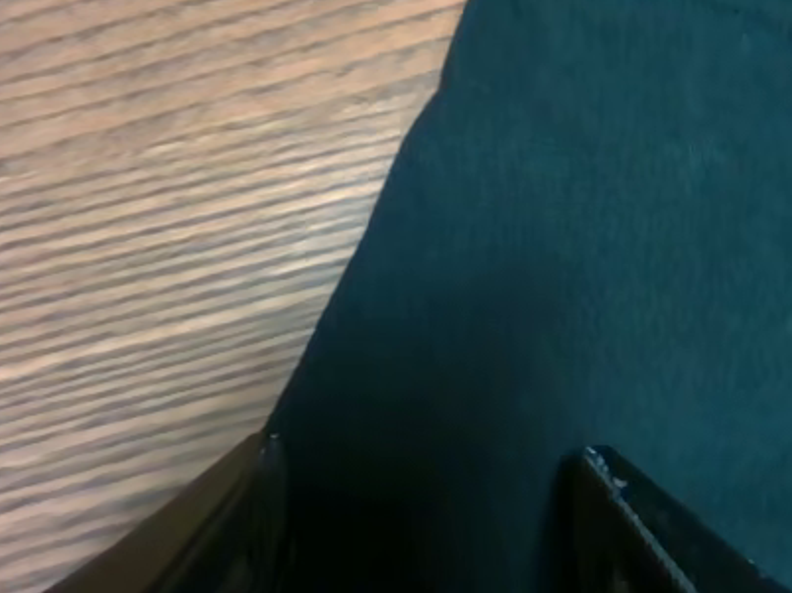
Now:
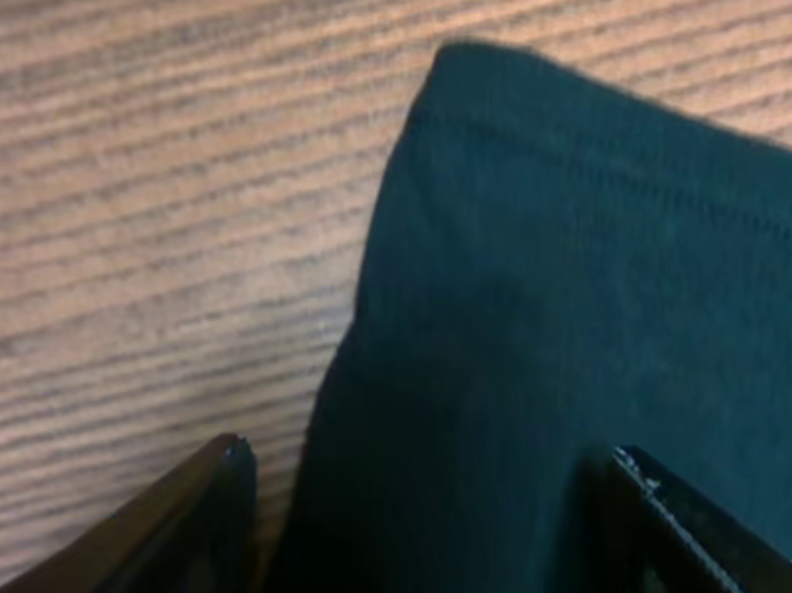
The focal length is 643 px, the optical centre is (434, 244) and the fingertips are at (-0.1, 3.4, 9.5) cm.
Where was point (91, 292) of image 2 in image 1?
[72, 120]
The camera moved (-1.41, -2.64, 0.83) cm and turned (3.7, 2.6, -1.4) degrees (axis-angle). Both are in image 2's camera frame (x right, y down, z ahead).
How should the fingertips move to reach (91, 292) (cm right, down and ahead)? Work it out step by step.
In image 1: (72, 120)
Lens distortion: small
With the camera's turn undone = (72, 120) rotated by (-3.7, -2.6, 1.4) degrees = (40, 151)
Disparity in y = 151 - 292 = -141 px
Pixels from centre = 151 - 244 = -93 px
Depth = (focal length * move down - pixels from centre * move ahead) / disparity = (643 * (-2.64) - (-93) * 0.83) / (-141) = (-1697.52 - (-77.19)) / (-141) = -1620.33 / (-141) = 11.5 cm
Right of the camera = (x - centre x) * depth / focal length = (91 - 434) * 11.5 / 643 = -6.1 cm
Down from the camera = (y - centre y) * depth / focal length = (292 - 244) * 11.5 / 643 = 0.9 cm
Offset = (right, down, depth) - fingertips = (-6.1, 0.9, 11.5) - (-0.1, 3.4, 9.5) = (-6.0, -2.5, 2.0) cm
If I closed now, would that point be between the fingertips? no
